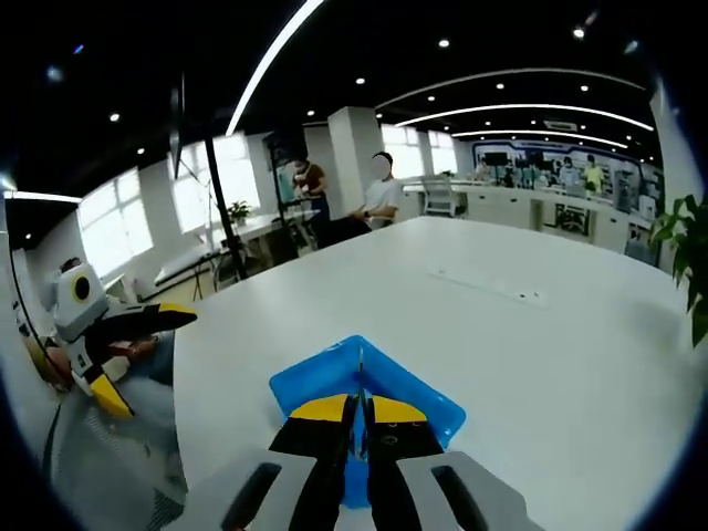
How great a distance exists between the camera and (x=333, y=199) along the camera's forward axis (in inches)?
181.34

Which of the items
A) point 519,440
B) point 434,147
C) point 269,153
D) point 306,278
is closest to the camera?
point 519,440

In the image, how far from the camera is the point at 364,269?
609 mm

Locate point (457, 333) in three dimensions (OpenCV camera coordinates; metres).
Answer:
(0.151, 0.076, 0.323)

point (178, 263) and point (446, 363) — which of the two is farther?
point (178, 263)

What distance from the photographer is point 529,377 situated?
0.214 meters

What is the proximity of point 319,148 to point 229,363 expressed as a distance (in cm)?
486.9

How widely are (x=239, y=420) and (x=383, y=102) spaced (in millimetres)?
4739

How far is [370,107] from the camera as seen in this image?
130.18 inches

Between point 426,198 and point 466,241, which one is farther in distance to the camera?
point 426,198

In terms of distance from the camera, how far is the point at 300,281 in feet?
1.985

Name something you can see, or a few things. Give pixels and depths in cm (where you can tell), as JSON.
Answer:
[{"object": "tweezers", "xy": [360, 418]}, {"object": "container", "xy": [320, 381], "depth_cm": 26.3}]

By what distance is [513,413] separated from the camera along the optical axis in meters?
0.181

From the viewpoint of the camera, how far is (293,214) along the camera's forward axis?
7.038ft

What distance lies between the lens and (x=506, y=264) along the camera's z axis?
0.498 m

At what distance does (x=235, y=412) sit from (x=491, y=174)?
215.92 inches

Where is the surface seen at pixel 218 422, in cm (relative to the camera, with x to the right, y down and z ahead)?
(-17.8, 17.9, 22.3)

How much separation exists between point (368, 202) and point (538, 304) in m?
1.991
